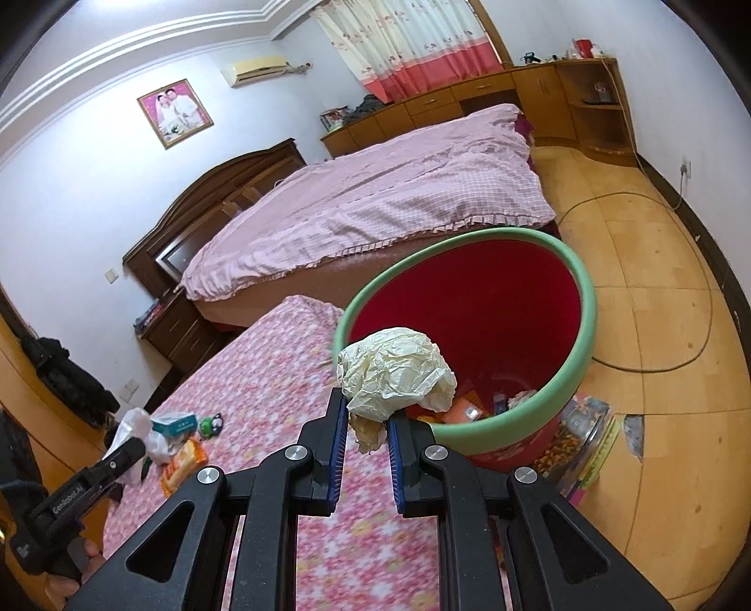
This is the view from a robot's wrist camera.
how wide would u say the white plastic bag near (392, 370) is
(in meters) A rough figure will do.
0.04 m
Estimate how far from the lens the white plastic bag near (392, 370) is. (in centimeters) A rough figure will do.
10 cm
